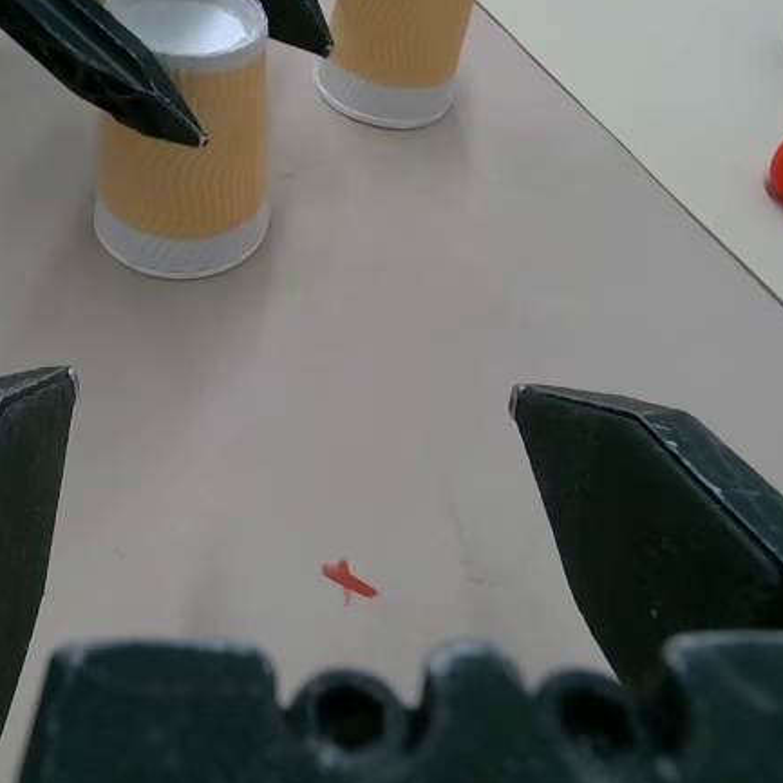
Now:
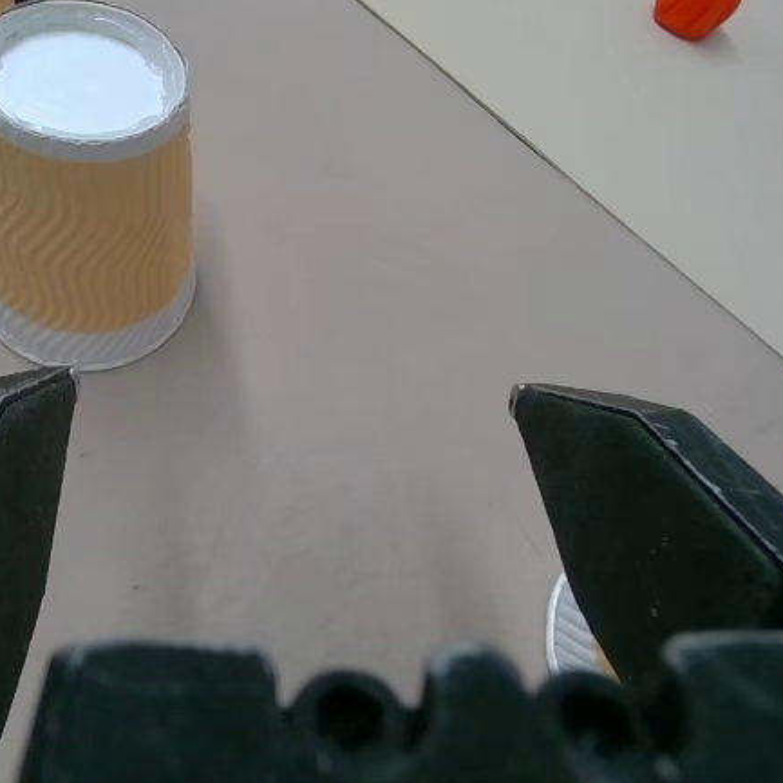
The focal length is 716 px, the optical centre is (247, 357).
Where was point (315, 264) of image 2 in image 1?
hidden
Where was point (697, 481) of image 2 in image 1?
on the gripper
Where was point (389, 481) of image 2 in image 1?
out of view
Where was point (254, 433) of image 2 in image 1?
out of view
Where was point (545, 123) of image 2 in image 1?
out of view
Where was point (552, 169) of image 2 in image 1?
out of view
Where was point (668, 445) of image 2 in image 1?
on the gripper
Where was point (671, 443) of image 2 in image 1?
on the gripper
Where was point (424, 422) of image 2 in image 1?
out of view
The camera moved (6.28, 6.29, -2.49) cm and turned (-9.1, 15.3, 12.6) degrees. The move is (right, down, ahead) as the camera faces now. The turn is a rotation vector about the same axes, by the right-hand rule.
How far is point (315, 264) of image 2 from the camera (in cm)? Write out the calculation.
Same point in image 1: hidden, so can't triangulate
Depth by eye ~ 28.4 cm
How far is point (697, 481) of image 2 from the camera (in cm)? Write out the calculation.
Same point in image 1: it moves with the camera, so can't triangulate
Depth by eye ~ 6.7 cm
